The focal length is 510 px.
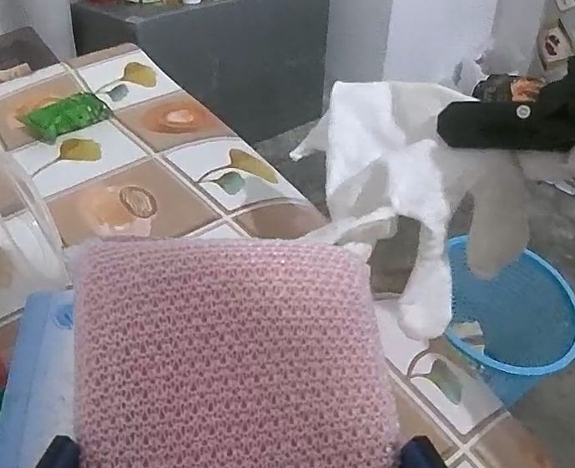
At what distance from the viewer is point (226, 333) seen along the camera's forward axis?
11.7 cm

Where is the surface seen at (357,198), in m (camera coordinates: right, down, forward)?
(0.030, -0.015, 0.216)

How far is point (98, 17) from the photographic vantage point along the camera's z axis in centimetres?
100.5

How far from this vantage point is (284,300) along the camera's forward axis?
0.124m

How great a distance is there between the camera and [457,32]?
148.7 centimetres

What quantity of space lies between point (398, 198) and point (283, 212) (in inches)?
5.93

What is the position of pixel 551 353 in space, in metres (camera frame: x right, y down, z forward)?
(0.395, 0.159, 0.676)

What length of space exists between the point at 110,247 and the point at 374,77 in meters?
1.379

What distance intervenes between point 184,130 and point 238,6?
2.492 feet

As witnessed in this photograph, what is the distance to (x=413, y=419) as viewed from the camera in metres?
0.221

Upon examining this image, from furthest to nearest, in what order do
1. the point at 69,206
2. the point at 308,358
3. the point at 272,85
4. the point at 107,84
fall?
the point at 272,85
the point at 107,84
the point at 69,206
the point at 308,358

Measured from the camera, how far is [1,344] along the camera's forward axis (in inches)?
9.42

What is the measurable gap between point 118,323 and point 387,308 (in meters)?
0.192

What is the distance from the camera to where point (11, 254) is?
29.3cm

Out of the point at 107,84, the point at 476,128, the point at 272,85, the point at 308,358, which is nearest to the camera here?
the point at 308,358

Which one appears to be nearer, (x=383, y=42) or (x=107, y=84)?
(x=107, y=84)

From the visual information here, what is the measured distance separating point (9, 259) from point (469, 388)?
28.1 centimetres

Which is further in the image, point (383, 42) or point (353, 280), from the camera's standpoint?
point (383, 42)

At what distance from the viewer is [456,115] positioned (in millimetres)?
190

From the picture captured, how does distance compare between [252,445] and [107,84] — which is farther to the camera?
[107,84]

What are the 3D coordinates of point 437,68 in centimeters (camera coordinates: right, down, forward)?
(47.6, -52.8, 152.1)

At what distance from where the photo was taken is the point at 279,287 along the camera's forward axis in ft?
0.414

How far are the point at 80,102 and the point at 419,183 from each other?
1.077 ft
